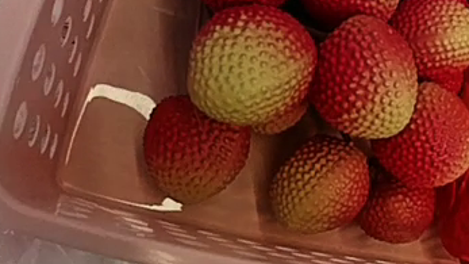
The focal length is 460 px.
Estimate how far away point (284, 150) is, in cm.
18.4
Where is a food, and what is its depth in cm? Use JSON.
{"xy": [365, 73], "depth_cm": 13.3}
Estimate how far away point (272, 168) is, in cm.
18.1
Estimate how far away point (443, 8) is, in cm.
15.6
